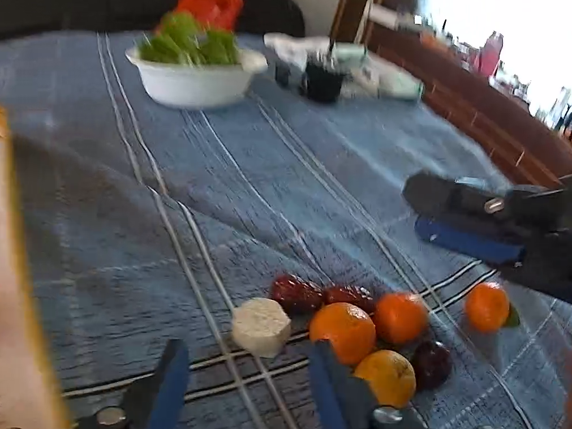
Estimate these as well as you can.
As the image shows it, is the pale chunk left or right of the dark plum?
left

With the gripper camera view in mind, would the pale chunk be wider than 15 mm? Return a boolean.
true

